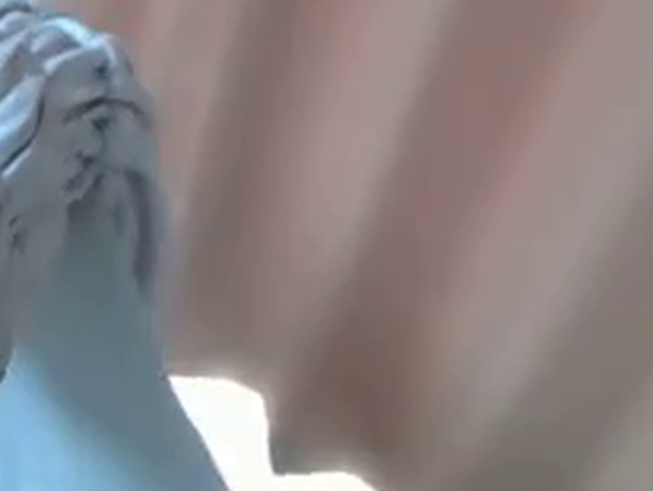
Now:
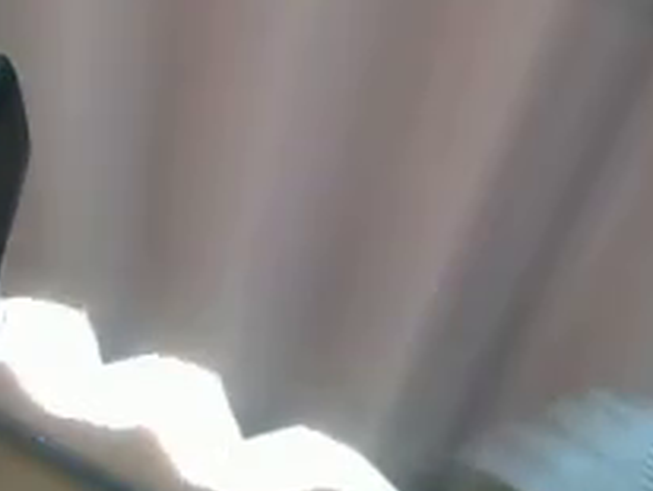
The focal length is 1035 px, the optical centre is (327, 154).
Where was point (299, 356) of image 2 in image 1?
out of view
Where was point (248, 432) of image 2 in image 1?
out of view
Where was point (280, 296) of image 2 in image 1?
[483, 454]
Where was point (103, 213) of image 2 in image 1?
[324, 327]
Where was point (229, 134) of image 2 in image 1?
[472, 286]
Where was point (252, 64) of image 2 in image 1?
[512, 226]
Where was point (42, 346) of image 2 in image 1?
[235, 440]
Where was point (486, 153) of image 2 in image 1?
out of view
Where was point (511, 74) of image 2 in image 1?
out of view
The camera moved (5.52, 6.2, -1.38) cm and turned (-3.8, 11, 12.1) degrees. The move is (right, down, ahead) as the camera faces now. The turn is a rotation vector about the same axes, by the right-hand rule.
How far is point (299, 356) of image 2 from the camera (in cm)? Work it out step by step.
Same point in image 1: out of view, so can't triangulate
Depth by eye ≈ 105.9 cm
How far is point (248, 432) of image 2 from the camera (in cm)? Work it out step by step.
Same point in image 1: out of view, so can't triangulate
Depth by eye ≈ 106.3 cm
